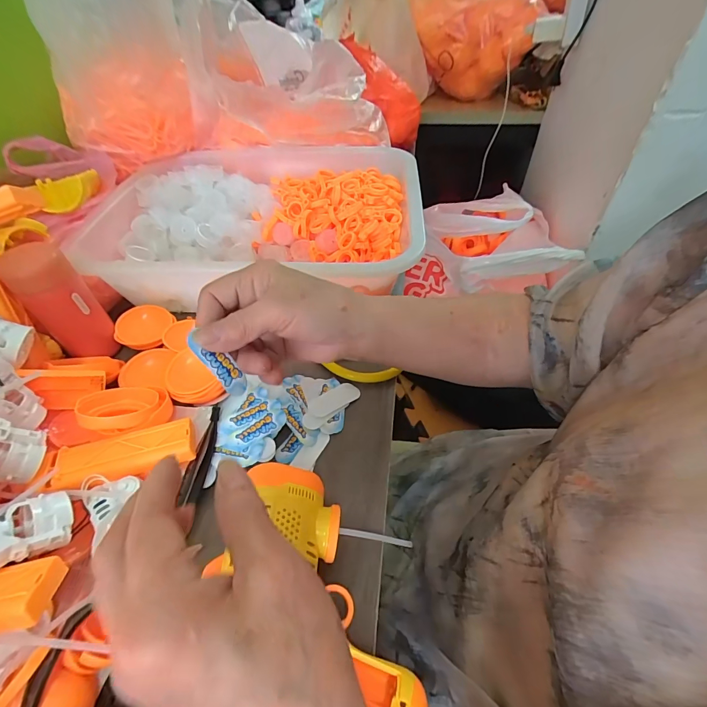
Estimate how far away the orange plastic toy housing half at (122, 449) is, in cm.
28.4
